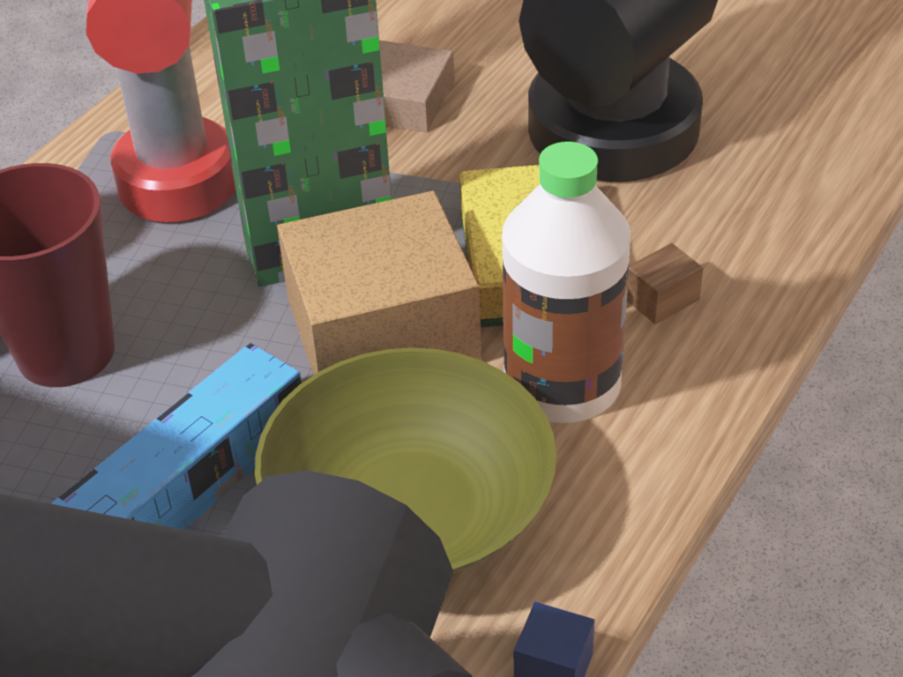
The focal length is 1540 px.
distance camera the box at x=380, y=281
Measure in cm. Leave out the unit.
87.9
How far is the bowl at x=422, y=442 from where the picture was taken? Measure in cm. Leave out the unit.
86.9
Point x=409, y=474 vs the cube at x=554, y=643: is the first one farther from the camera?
yes
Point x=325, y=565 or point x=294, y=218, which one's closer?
point x=325, y=565
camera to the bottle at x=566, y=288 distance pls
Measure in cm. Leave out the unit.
81.0
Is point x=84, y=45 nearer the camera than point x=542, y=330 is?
no
